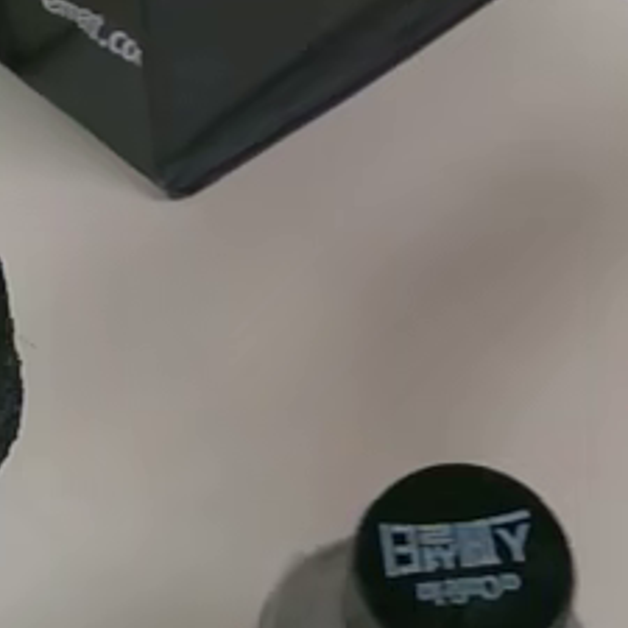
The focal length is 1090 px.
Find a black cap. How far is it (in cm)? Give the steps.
Location: (459, 590)
Endpoints: (353, 568), (571, 604)
Size in the image = √((571 - 353)² + (604 - 568)²) = 221 px
True size ≈ 3.7 cm
Distance from the camera = focal length · true size / size in the image = 1090 · 3.7 / 221 = 18.2 cm
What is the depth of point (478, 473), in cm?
19.8
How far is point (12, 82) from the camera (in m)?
0.51
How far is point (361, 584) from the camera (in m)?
0.18
